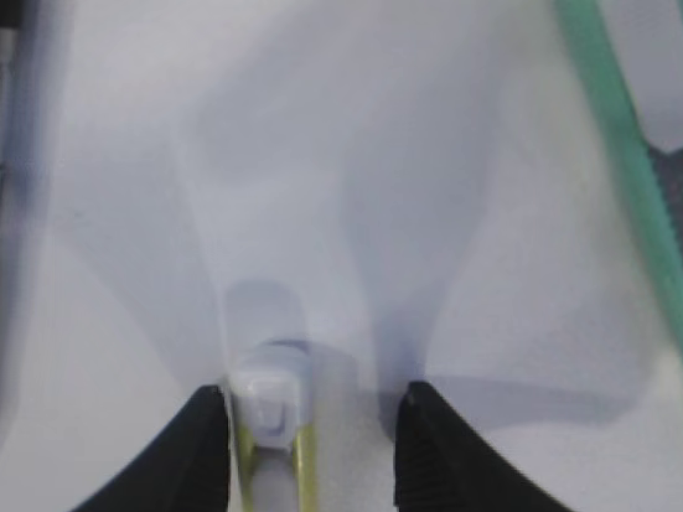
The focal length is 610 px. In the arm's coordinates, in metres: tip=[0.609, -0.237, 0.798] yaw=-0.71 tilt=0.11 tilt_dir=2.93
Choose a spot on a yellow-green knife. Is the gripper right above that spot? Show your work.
Yellow-green knife: at (274, 496)
Spot straight below the gripper: (308, 401)
Offset right in the image: about -0.006 m
Offset up in the image: about -0.013 m
Image right, in the arm's axes = (cos(yaw), sin(yaw)) = (cos(-0.71), sin(-0.71)) = (0.758, -0.652)
Image up, in the arm's axes = (-sin(yaw), cos(yaw)) = (0.652, 0.758)
Move = offset right * image right + offset up * image up = -0.006 * (0.758, -0.652) + (-0.013) * (0.652, 0.758) = (-0.013, -0.006) m
Target = tip + move = (0.609, -0.237) + (-0.013, -0.006) = (0.596, -0.243) m
Distance to move = sqrt((-0.013)^2 + (-0.006)^2) = 0.014 m
Lined up (within 0.02 m)? 0.014 < 0.02, so yes
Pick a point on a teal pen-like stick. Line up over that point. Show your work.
Teal pen-like stick: at (647, 210)
Spot straight below the gripper: (308, 401)
Offset right in the image: about 0.052 m
Offset up in the image: about 0.044 m
Image right, in the arm's axes = (cos(yaw), sin(yaw)) = (cos(-0.71), sin(-0.71)) = (0.758, -0.652)
Image up, in the arm's axes = (-sin(yaw), cos(yaw)) = (0.652, 0.758)
Move = offset right * image right + offset up * image up = 0.052 * (0.758, -0.652) + 0.044 * (0.652, 0.758) = (0.068, -0.001) m
Target = tip + move = (0.609, -0.237) + (0.068, -0.001) = (0.677, -0.238) m
Distance to move = sqrt(0.068^2 + (-0.001)^2) = 0.068 m
Lined up already (within 0.02 m)? 0.068 >= 0.02, so no
